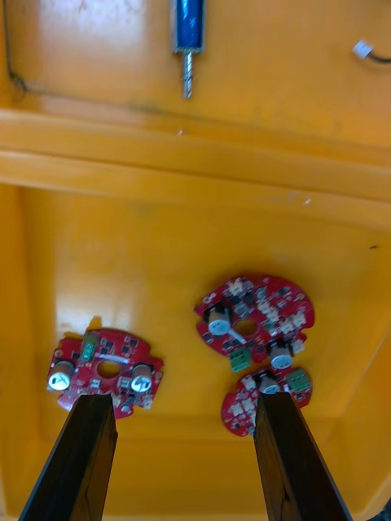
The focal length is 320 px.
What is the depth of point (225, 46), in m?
0.176
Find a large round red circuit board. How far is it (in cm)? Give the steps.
Position in the image: (126, 368)
Edge pixels: (51, 362), (160, 382)
Apparent span = √((160 - 51)² + (382 - 362)²) = 111 px
Actual span ≈ 9.1 cm
Depth = focal length · actual span / apparent span = 320 · 9.1 / 111 = 26.2 cm
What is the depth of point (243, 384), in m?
0.278
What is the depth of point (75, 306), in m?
0.247
